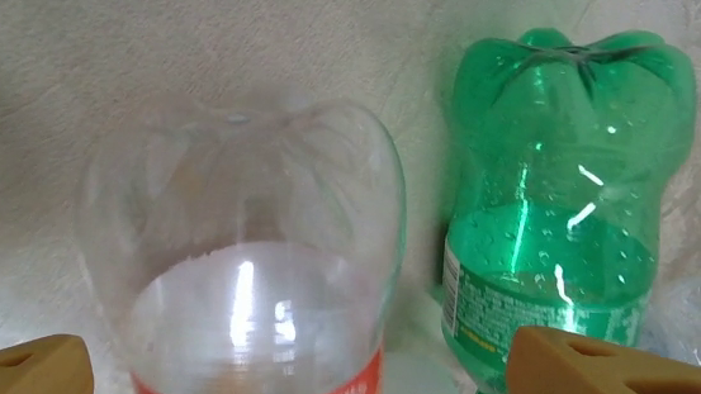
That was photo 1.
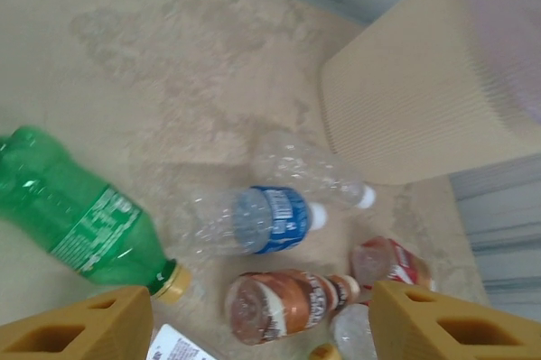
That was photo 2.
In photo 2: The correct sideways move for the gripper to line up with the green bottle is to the left.
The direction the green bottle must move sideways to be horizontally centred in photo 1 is left.
